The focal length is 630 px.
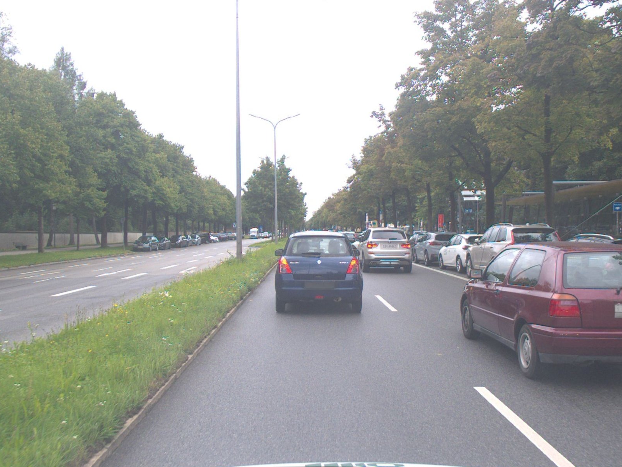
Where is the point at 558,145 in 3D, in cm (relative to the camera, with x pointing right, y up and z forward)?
(890, 300, 2240)

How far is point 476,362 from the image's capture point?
24.5ft

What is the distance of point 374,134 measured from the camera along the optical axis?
59569 mm

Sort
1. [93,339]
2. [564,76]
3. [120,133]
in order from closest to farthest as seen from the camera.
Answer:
1. [93,339]
2. [564,76]
3. [120,133]

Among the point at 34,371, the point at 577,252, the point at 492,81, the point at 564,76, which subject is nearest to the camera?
the point at 34,371

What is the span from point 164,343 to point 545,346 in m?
4.13

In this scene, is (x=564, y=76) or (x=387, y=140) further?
(x=387, y=140)

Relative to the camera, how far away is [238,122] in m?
22.0

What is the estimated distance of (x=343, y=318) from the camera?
36.5 feet

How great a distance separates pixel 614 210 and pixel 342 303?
24.4 m

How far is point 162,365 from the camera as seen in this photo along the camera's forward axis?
6156 millimetres

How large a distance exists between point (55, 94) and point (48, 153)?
4319mm

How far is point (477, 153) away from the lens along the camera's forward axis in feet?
93.0

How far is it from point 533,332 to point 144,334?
4.38 m

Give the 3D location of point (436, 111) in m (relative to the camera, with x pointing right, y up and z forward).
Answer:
(5.32, 4.95, 26.55)

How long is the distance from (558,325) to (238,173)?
16982mm

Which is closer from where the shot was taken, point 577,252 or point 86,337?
point 577,252

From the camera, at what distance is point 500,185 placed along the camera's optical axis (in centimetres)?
3343

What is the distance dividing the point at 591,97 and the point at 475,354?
39.8ft

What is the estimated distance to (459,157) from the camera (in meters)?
32.5

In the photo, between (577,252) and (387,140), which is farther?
(387,140)

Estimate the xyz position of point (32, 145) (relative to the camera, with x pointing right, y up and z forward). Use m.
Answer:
(-15.96, 4.80, 36.24)

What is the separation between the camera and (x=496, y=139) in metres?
24.4
